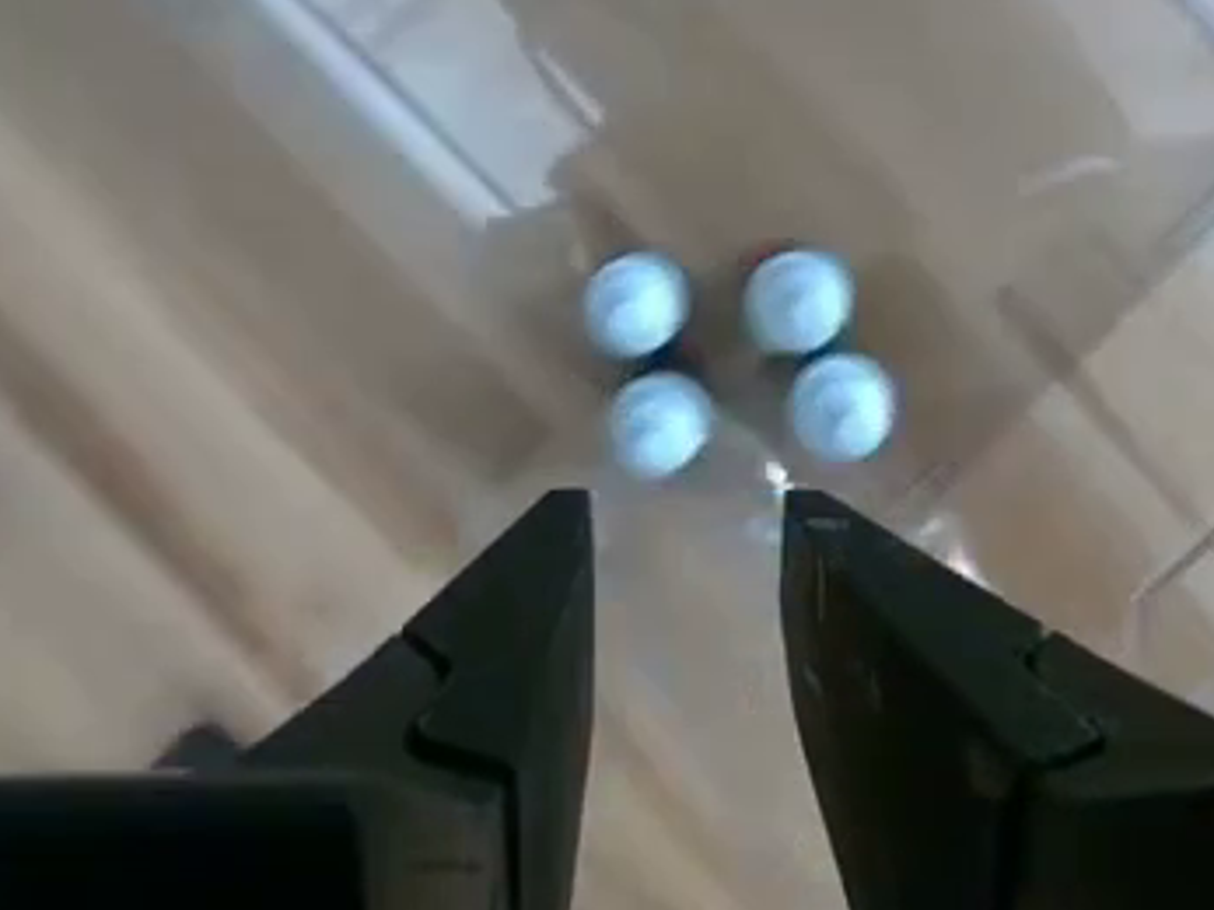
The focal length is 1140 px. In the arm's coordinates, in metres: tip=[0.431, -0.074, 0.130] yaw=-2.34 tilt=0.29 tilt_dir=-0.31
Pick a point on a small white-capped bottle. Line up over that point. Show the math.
Small white-capped bottle: pixel (844, 390)
Spot straight below the gripper: (724, 366)
Error right in the picture ≈ 0.022 m
Error up in the picture ≈ 0.000 m
Picture right, in the arm's axes = (cos(yaw), sin(yaw)) = (cos(-2.34), sin(-2.34)) = (-0.696, -0.718)
Picture up, in the arm's axes = (-sin(yaw), cos(yaw)) = (0.718, -0.696)
Move = error right · picture right + error up · picture up = 0.022 · (-0.696, -0.718) + 0.000 · (0.718, -0.696) = (-0.015, -0.016) m
New position = tip + move = (0.431, -0.074) + (-0.015, -0.016) = (0.416, -0.090) m
Distance to move = √((-0.015)² + (-0.016)²) = 0.022 m
Already lined up (within 0.02 m)? 0.022 ≥ 0.02, so no
